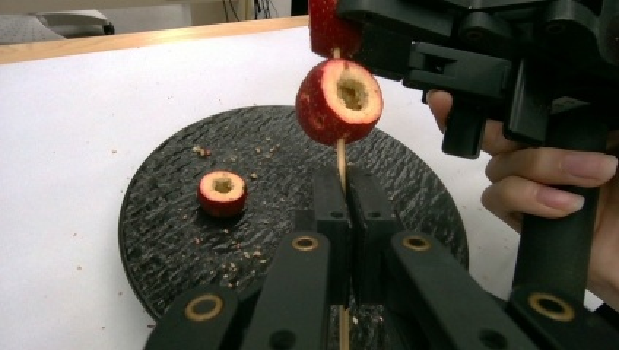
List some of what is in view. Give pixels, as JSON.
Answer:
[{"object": "thin wooden skewer", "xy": [339, 162]}]

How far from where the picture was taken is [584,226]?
0.399 ft

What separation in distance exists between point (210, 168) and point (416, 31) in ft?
0.522

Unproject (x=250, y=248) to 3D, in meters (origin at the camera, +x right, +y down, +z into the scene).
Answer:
(-0.034, 0.042, 0.181)

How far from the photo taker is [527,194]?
4.94 inches

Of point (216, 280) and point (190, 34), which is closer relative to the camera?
point (216, 280)

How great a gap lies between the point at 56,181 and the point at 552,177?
0.275 m

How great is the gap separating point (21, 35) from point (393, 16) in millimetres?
1821

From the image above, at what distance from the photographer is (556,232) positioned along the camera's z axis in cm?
12.3

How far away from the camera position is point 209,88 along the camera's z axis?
1.049ft

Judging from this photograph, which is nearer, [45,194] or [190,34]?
[45,194]

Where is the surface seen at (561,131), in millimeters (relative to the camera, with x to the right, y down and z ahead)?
(107, -18, 133)

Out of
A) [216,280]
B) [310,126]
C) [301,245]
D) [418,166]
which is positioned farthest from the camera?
[418,166]

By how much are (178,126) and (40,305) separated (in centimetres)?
15.8

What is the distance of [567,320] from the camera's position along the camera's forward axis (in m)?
0.052

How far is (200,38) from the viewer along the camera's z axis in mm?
403

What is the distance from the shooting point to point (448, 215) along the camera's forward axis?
21.0cm

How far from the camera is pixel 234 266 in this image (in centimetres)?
17.0
